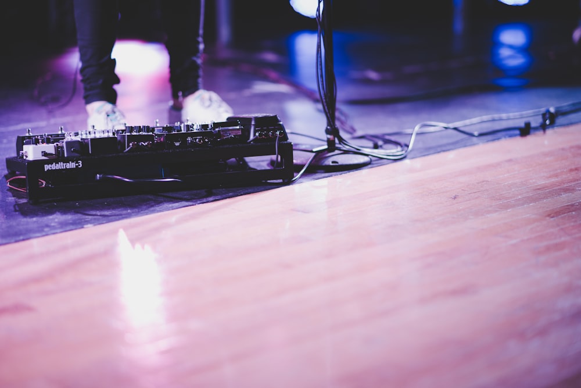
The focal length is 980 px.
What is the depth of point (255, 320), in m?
1.55
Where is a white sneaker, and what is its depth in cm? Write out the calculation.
Position in the image: (204, 107)
Endpoints: (182, 107), (231, 108)
Size in the image = sqrt((231 - 182)^2 + (108 - 107)^2) = 49 px
True size: about 12.1 cm
Depth = focal length * true size / size in the image = 980 * 12.1 / 49 = 242.0 cm
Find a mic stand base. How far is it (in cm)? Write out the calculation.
Position in the image: (327, 159)
Endpoints: (293, 156), (370, 163)
Size in the image = sqrt((370 - 293)^2 + (163 - 156)^2) = 77 px
True size: about 18.1 cm
Depth = focal length * true size / size in the image = 980 * 18.1 / 77 = 230.4 cm
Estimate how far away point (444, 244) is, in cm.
175.9
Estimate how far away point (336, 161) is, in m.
2.28
